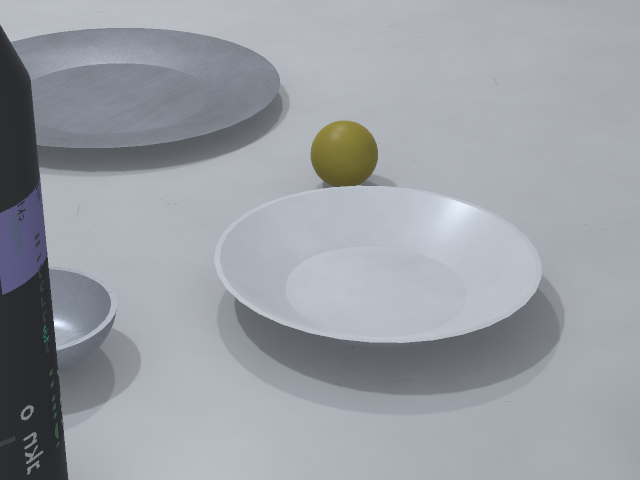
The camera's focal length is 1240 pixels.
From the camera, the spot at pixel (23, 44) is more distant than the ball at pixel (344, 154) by 22 cm.
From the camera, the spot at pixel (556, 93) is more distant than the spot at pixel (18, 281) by 51 cm.
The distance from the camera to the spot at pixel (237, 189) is 79 cm.
